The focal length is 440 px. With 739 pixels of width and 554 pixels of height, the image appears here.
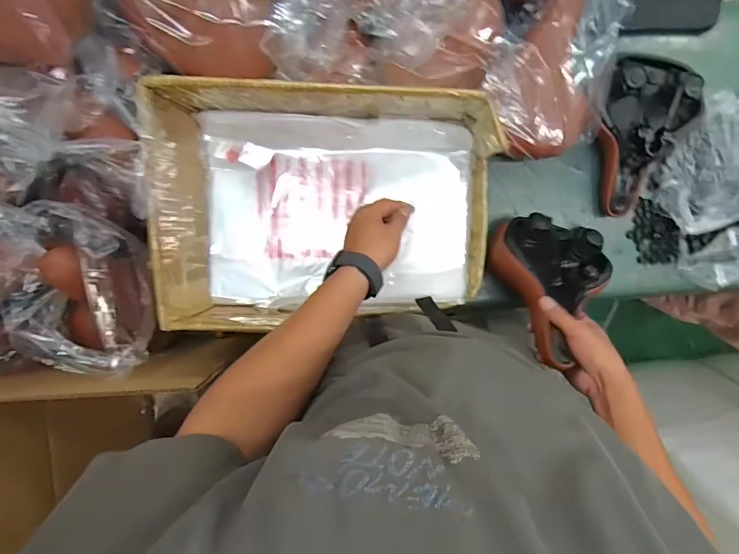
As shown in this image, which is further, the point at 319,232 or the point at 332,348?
the point at 319,232

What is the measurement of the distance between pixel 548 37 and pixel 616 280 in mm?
415

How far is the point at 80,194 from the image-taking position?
25.40 inches

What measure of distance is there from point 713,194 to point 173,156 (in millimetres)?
827

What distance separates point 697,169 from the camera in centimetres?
68.4

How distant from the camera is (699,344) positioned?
1.352 metres

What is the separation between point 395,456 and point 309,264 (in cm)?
49.8

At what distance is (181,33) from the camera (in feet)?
1.680

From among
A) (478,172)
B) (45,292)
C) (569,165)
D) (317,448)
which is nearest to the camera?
(317,448)

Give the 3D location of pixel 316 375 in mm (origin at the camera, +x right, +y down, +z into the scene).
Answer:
(-54, 104, 473)

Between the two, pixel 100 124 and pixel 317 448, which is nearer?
pixel 317 448

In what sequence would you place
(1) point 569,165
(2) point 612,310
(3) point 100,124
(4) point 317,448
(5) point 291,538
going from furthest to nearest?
(2) point 612,310 > (1) point 569,165 > (3) point 100,124 > (4) point 317,448 > (5) point 291,538

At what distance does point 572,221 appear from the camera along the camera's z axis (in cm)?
73.4

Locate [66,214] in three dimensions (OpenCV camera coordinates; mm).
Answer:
(-338, -70, 532)

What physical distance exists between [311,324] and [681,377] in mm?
1410

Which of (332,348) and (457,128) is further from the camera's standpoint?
(457,128)

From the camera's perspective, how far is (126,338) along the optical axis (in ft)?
1.919

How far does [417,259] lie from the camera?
692mm

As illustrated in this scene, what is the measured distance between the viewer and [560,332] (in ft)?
1.869

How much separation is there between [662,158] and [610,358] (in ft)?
1.336

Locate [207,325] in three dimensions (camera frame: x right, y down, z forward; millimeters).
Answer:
(-190, 58, 545)

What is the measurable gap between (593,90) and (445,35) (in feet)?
0.828

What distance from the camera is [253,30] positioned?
1.716 feet
